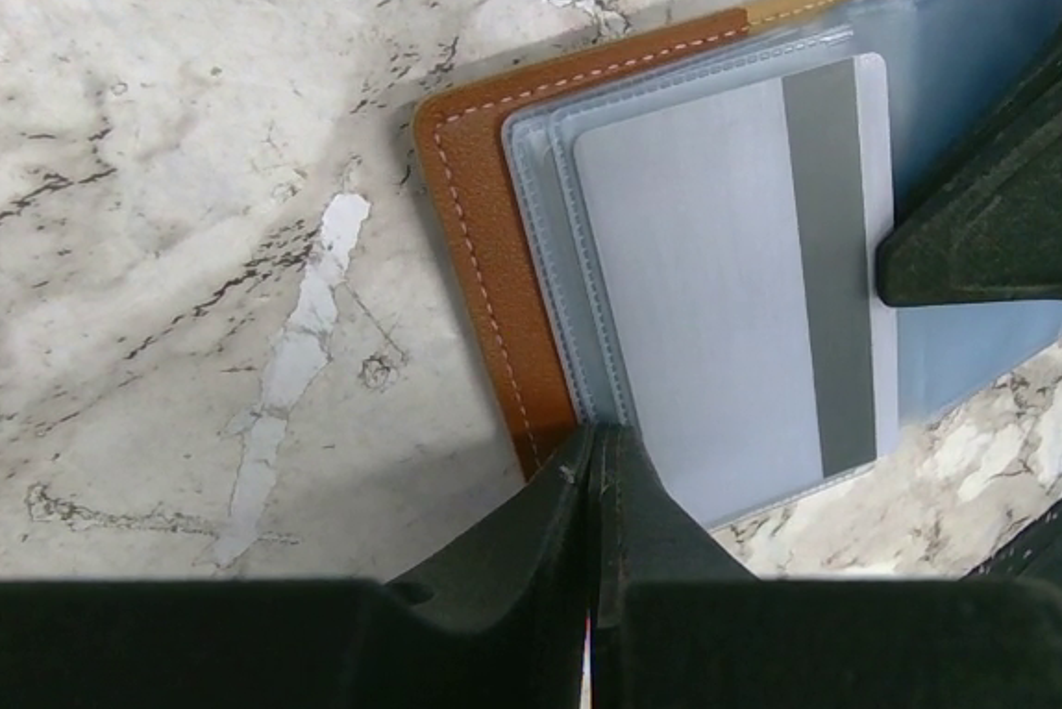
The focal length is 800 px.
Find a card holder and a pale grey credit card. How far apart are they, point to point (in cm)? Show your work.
Card holder: at (457, 126), depth ≈ 12.0 cm
Pale grey credit card: at (735, 182), depth ≈ 13.6 cm
Difference across the image ≈ 4.4 cm
Depth difference = 13.6 - 12.0 = 1.6 cm
Straight-line distance = √(difference across the image² + depth difference²) = √(4.4² + 1.6²) = 4.7 cm
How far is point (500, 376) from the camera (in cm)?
13.9
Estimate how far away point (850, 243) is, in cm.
14.8
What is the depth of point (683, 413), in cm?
15.2
